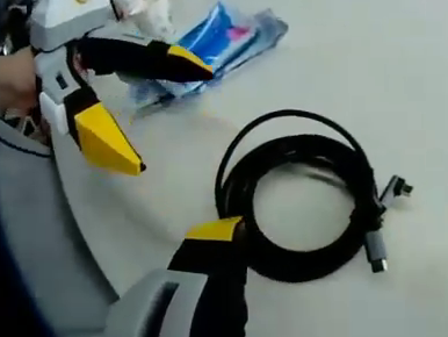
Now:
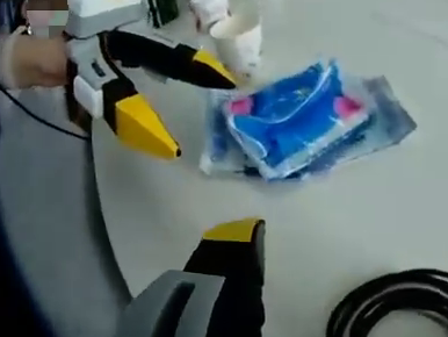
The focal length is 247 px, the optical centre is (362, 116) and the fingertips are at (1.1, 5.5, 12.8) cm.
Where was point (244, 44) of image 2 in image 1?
[154, 14]
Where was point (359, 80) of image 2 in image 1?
[252, 16]
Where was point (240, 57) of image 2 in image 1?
[153, 25]
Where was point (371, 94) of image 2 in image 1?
[258, 20]
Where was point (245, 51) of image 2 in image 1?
[156, 19]
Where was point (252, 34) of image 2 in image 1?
[160, 3]
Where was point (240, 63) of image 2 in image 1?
[154, 30]
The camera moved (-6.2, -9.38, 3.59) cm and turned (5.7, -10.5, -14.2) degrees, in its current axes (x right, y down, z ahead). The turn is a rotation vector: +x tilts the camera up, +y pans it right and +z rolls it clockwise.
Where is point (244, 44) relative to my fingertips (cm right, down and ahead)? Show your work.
In image 1: (154, 14)
Lens distortion: too large to triangulate
Estimated depth ≈ 25.2 cm
Right of the camera ≈ -13.6 cm
Down from the camera ≈ -8.2 cm
Offset = (right, down, depth) − fingertips = (-13.6, -8.2, 25.2) − (1.1, 5.5, 12.8) = (-14.7, -13.7, 12.4) cm
Would closing now pinch that exact spot? no
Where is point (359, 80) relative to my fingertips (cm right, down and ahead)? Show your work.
In image 1: (252, 16)
Lens distortion: too large to triangulate
Estimated depth ≈ 30.8 cm
Right of the camera = (x − centre x) × depth / focal length = (359 − 362) × 30.8 / 247 = -0.4 cm
Down from the camera = (y − centre y) × depth / focal length = (80 − 116) × 30.8 / 247 = -4.5 cm
Offset = (right, down, depth) − fingertips = (-0.4, -4.5, 30.8) − (1.1, 5.5, 12.8) = (-1.5, -10.0, 18.0) cm
Would closing now pinch that exact spot? no
